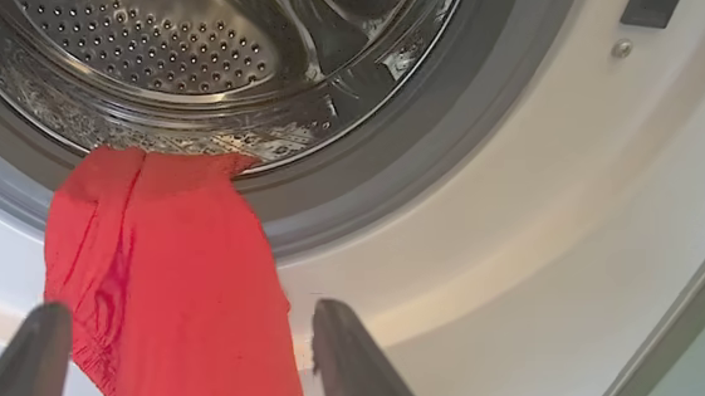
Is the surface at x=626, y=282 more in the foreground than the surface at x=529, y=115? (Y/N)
N
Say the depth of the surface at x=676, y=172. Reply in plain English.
Its depth is about 14.0 inches.
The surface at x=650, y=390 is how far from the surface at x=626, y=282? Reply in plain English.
That's roughly 5.3 inches.
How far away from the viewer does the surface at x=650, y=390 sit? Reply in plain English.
I'd say 19.1 inches.
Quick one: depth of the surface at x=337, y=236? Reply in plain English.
The surface at x=337, y=236 sits about 14.3 inches away.
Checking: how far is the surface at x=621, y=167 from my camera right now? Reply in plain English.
14.0 inches or so.
